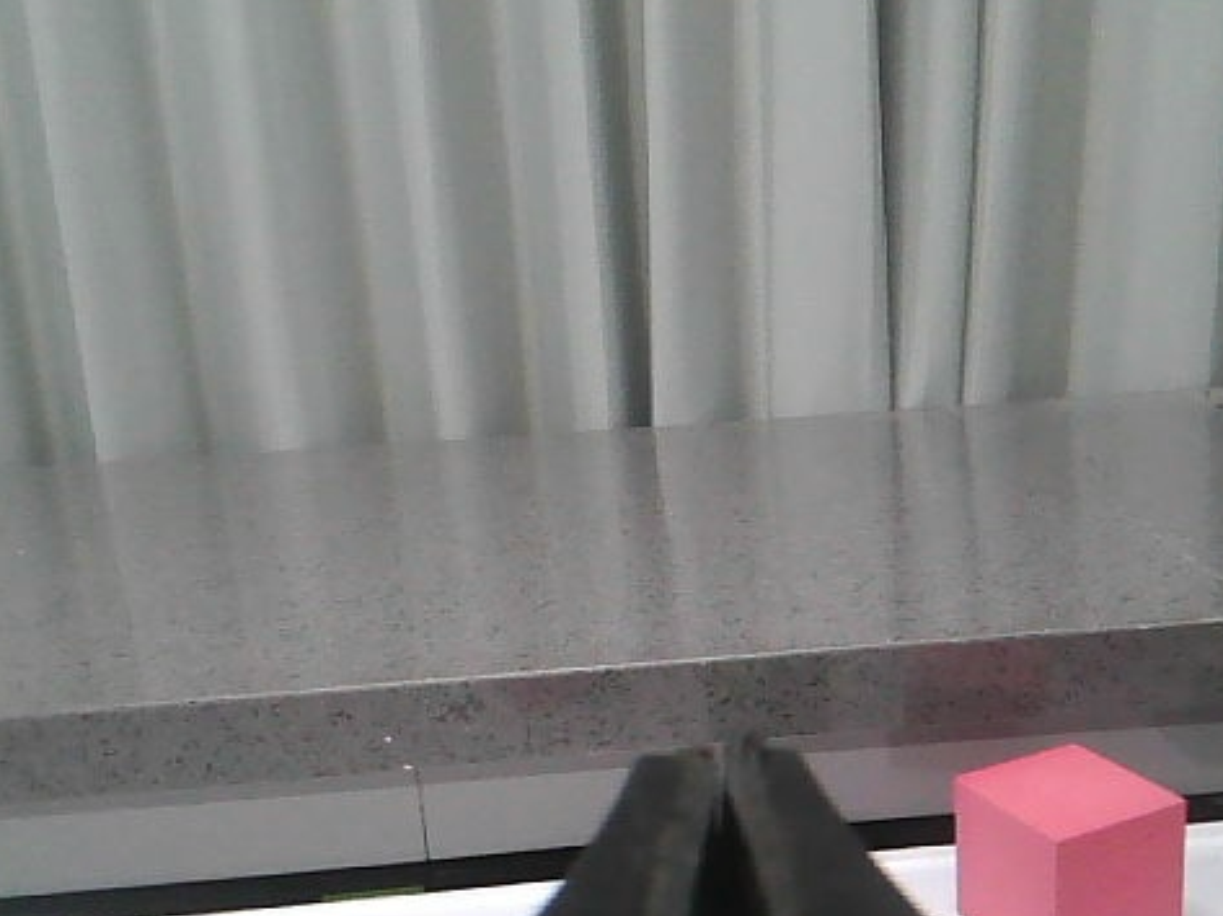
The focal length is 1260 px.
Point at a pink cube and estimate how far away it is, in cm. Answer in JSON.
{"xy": [1066, 837], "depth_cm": 44.5}
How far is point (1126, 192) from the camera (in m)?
1.15
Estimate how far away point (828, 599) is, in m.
0.60
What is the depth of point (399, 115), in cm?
108.6
